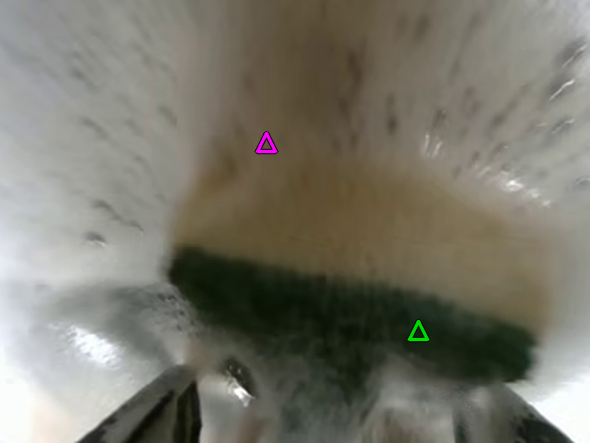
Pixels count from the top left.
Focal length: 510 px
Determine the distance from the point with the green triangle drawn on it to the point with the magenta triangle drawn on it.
roughly 4.1 cm

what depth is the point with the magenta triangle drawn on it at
roughly 7.6 cm

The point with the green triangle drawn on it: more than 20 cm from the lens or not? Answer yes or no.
no

